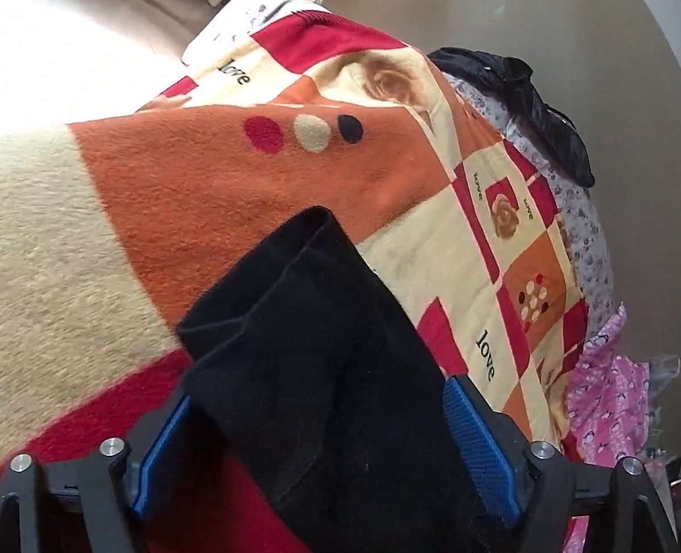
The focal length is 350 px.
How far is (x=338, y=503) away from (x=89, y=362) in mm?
112

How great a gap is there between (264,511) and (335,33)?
56.2 centimetres

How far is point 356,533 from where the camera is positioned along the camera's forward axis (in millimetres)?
125

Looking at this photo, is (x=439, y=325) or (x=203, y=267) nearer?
(x=203, y=267)

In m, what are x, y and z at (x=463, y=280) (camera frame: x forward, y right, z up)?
(0.351, 0.129, -0.003)

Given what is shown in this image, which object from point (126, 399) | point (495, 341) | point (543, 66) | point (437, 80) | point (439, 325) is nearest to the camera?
point (126, 399)

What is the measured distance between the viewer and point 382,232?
10.89 inches

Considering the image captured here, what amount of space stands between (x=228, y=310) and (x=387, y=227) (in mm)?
186

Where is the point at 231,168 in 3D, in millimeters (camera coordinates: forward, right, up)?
(165, -54, 55)

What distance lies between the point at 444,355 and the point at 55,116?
35.25 inches

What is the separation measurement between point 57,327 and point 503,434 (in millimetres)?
130

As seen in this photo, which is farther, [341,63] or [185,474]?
[341,63]

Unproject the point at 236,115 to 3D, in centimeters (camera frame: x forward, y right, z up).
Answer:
(18.2, -6.0, 9.5)

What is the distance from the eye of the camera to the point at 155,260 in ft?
0.38

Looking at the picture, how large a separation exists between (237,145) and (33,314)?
0.444 ft

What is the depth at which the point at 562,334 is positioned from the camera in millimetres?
888

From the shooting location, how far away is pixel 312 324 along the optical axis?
14.2 centimetres

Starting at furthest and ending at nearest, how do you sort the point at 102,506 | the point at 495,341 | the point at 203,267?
the point at 495,341, the point at 203,267, the point at 102,506

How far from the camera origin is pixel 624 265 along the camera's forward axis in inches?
44.52

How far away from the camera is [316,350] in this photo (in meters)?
0.14

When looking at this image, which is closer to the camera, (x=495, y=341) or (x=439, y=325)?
(x=439, y=325)

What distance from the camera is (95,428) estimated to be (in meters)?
0.08

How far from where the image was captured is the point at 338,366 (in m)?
0.15
